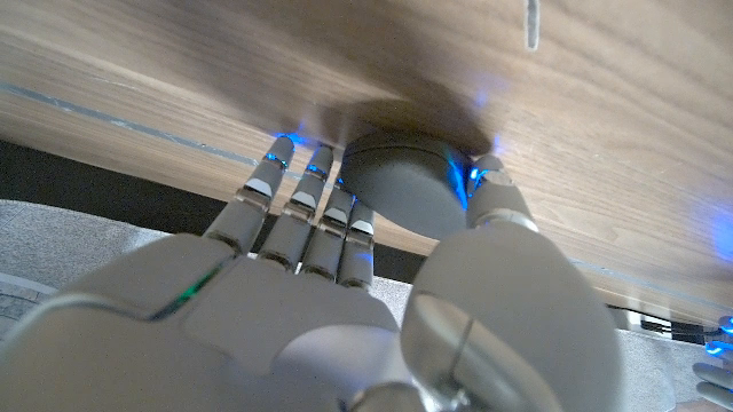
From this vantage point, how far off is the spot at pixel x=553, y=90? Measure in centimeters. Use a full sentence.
The spot at pixel x=553, y=90 has a depth from the camera of 9.4 cm.

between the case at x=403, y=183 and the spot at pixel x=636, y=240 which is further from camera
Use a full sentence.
Between the spot at pixel x=636, y=240 and the case at x=403, y=183, the one that lies farther from the camera is the spot at pixel x=636, y=240.

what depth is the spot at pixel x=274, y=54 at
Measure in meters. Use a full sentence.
Along the camera's viewing axis, the spot at pixel x=274, y=54 is 0.108 m out.

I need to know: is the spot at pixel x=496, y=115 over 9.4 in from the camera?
no

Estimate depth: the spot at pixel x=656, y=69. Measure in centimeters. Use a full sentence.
The spot at pixel x=656, y=69 appears at a camera distance of 7.9 cm.

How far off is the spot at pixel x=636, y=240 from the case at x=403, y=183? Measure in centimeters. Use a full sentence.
The estimated distance from the spot at pixel x=636, y=240 to the case at x=403, y=183 is 22.1 cm.

